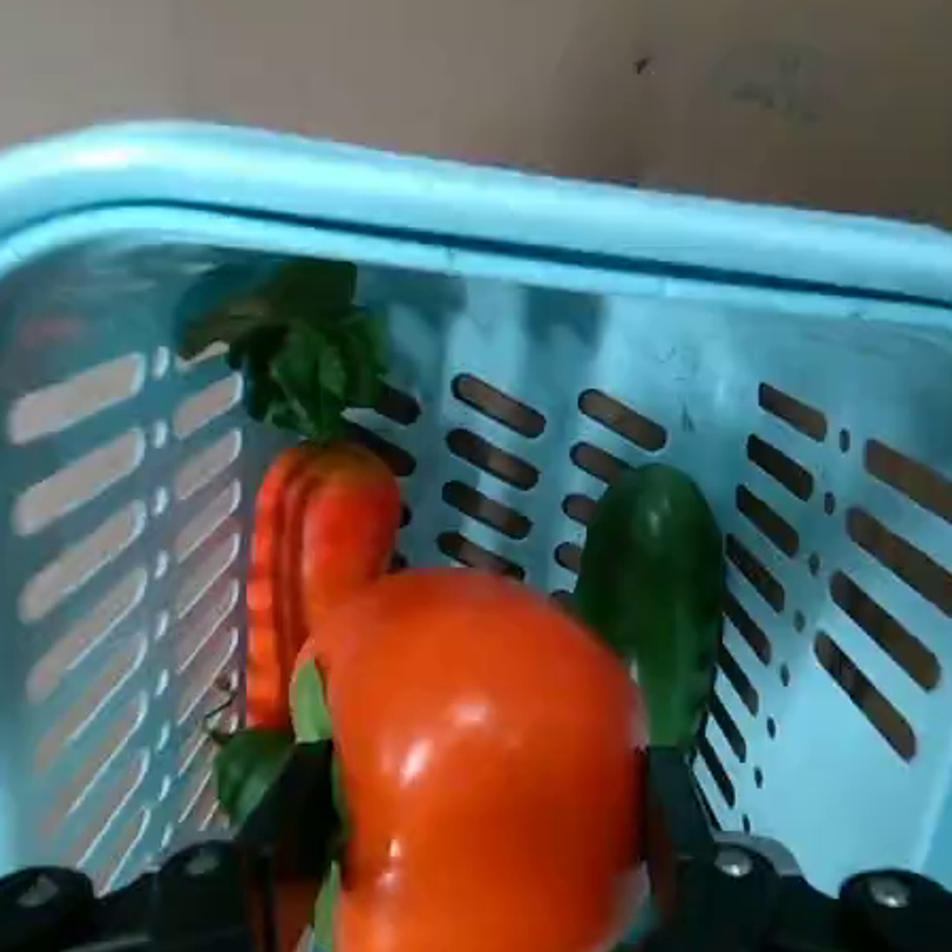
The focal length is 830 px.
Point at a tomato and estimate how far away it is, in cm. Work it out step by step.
Location: (485, 721)
Endpoints: (342, 790), (641, 769)
Apparent span = sqrt((641 - 342)^2 + (790 - 769)^2) = 300 px
Real span: about 5.1 cm
Distance = focal length * real span / apparent span = 830 * 5.1 / 300 = 14.1 cm
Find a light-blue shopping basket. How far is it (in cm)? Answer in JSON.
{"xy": [925, 440], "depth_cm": 16.7}
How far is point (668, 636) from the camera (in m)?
0.25
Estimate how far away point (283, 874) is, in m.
0.12
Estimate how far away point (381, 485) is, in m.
0.24
